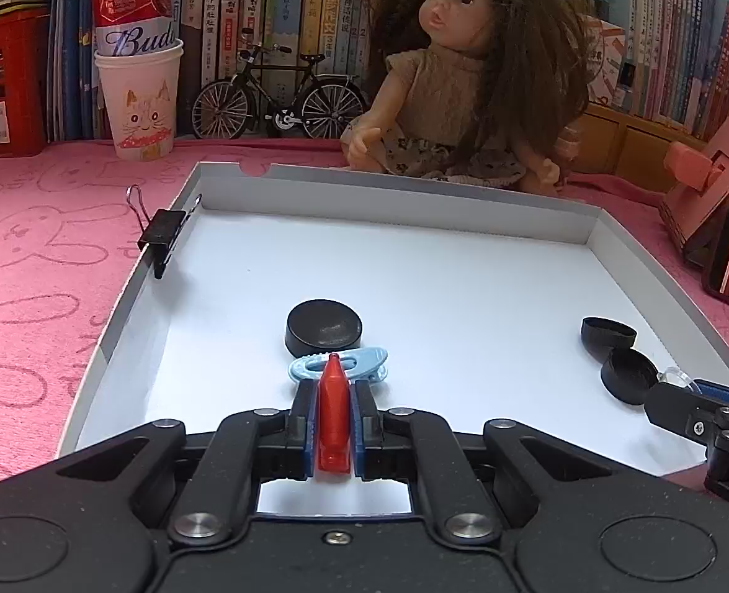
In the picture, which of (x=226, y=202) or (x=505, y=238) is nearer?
(x=226, y=202)

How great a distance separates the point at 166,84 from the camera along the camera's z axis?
326 millimetres

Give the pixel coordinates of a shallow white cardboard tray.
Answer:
(465, 199)

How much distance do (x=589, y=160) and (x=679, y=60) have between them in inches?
8.71

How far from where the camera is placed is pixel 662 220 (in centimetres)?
43.2

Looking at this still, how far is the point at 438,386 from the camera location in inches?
7.86

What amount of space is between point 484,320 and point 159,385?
164 mm

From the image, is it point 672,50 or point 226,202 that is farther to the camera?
point 672,50

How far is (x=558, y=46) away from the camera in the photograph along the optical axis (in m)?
0.296

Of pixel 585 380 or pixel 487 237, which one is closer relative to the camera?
pixel 585 380

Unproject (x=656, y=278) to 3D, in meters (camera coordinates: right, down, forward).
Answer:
(0.194, -0.010, 0.263)

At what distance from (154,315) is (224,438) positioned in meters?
0.124

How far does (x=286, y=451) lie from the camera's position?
9.6 cm

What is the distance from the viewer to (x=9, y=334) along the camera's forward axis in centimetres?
17.5

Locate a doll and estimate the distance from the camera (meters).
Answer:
(471, 68), 0.333 meters

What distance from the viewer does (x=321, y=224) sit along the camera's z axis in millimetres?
296

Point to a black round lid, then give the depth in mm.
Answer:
(323, 326), 199 mm

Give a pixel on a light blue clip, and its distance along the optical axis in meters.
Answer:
[359,363], 0.175 meters

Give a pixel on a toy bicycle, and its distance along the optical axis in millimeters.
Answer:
(285, 120), 414 millimeters

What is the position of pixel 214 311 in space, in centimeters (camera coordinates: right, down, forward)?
(-7.0, 0.7, 21.1)

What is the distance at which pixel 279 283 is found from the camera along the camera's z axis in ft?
0.783

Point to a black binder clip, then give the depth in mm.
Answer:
(162, 236), 199 mm
